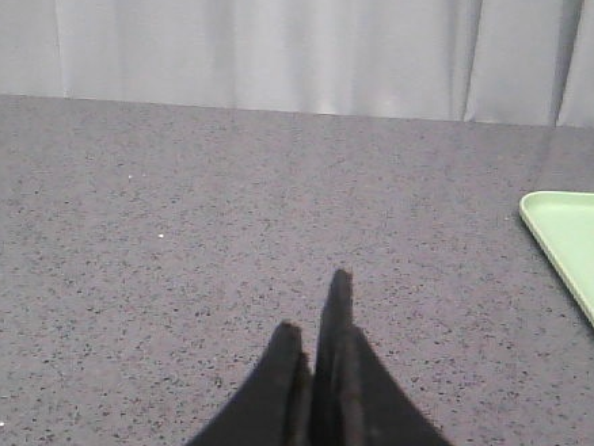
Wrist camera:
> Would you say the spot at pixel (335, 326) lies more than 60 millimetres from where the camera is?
yep
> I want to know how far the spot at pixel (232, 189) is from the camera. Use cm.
around 56.8 centimetres
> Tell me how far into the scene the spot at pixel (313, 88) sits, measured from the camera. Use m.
around 0.732 metres
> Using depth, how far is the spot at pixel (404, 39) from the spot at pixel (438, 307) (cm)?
around 36.9 centimetres
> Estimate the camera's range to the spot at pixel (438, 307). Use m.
around 0.435 metres
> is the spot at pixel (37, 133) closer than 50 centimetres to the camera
nope
